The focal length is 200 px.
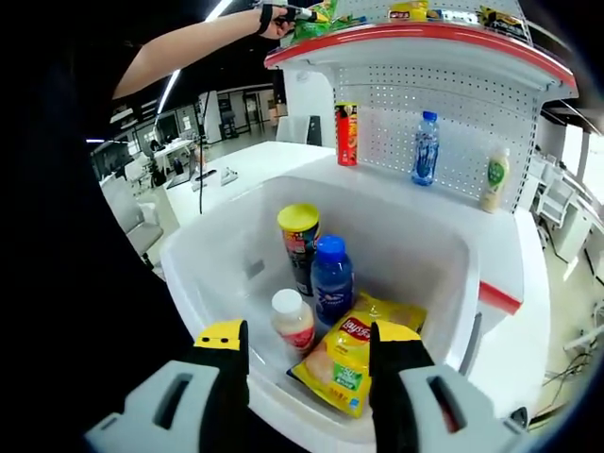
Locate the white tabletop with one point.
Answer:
(521, 332)

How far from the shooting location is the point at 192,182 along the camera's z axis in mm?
1190

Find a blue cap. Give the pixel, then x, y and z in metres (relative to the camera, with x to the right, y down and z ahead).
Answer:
[429,116], at (0.305, -0.282, 0.384)

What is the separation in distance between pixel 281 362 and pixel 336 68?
869 millimetres

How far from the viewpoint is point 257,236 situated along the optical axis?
0.425 metres

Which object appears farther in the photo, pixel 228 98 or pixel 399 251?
pixel 228 98

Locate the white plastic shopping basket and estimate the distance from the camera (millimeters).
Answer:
(203, 283), 329 millimeters

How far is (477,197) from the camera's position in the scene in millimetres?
419

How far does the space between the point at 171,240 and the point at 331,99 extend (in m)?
3.016

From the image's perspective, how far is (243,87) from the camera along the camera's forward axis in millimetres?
5473

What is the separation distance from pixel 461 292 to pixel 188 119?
762.7cm

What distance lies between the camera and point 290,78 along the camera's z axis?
2793 millimetres

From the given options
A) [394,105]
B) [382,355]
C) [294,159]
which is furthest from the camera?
[294,159]

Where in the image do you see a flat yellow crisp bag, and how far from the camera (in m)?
(351, 363), 0.209 m

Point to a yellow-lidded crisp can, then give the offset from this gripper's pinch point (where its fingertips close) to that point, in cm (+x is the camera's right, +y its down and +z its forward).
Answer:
(299, 242), offset (-2.9, -3.0, 19.8)

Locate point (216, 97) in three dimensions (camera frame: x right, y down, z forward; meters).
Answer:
(-3.213, -4.415, 5.191)

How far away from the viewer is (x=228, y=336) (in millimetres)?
79

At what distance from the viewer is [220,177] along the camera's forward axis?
1164 mm

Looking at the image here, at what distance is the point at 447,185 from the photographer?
48.6cm

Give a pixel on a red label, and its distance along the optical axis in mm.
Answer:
[299, 337], 249 mm

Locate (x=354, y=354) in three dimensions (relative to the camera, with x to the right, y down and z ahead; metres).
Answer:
(0.057, 0.167, 0.217)

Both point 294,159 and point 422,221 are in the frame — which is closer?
point 422,221

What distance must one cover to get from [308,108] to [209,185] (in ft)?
8.456
